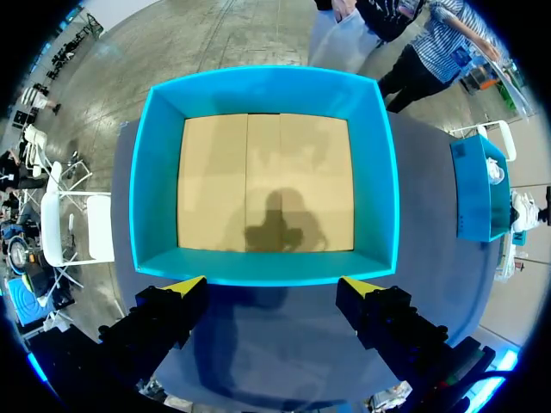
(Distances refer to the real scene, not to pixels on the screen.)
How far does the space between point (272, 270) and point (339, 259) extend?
0.386ft

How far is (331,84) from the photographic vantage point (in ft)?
0.753

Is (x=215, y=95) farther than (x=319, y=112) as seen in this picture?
No

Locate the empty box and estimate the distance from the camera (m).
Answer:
(153, 172), 0.250 m

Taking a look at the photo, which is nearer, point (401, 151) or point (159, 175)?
point (159, 175)

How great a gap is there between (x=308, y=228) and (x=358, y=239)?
10.0 centimetres

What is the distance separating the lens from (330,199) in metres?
0.338

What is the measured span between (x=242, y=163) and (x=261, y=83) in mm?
154

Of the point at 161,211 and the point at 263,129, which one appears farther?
the point at 263,129

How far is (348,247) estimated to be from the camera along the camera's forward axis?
338 mm

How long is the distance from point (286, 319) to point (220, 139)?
39.9cm

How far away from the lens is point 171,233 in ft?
1.024

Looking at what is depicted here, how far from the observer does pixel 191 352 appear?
33.9 cm

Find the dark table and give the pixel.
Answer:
(430,198)

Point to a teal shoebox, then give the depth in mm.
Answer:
[156, 190], 261 mm

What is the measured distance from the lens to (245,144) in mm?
336

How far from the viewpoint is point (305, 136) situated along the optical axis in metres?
0.337

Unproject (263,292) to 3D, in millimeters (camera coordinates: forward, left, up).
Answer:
(341, 22, -164)

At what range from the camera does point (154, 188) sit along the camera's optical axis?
25.5 centimetres

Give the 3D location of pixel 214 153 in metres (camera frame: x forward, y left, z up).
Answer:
(0.335, 0.117, 0.113)
